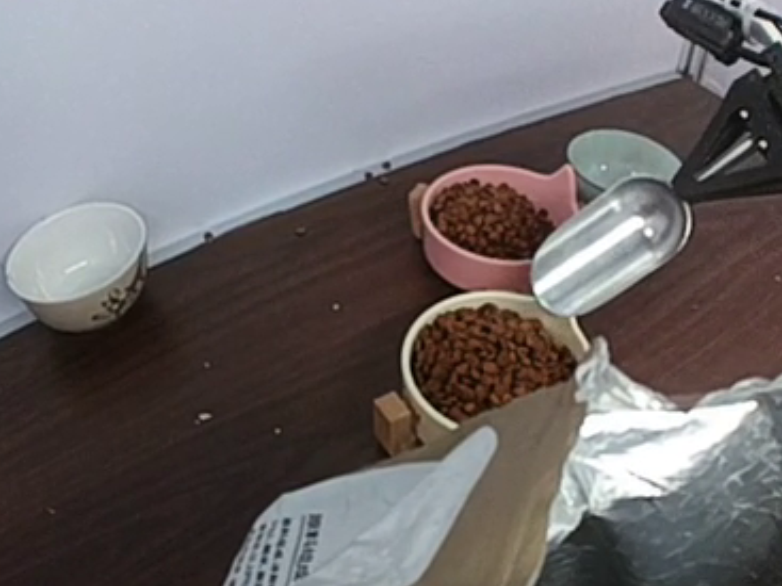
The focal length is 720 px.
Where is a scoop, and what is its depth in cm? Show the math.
Location: (629, 233)
Edge pixels: (538, 300), (676, 196)
Apparent size = √((676 − 538)² + (300 − 196)²) = 173 px
Physical size ≈ 11.1 cm
Distance = focal length × physical size / apparent size = 720 × 11.1 / 173 = 46.2 cm
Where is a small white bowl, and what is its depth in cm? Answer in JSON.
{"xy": [79, 265], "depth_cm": 53.6}
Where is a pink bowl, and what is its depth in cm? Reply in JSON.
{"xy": [467, 271], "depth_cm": 53.5}
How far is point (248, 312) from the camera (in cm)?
55.4
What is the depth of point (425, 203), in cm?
56.1
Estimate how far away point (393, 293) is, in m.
0.573
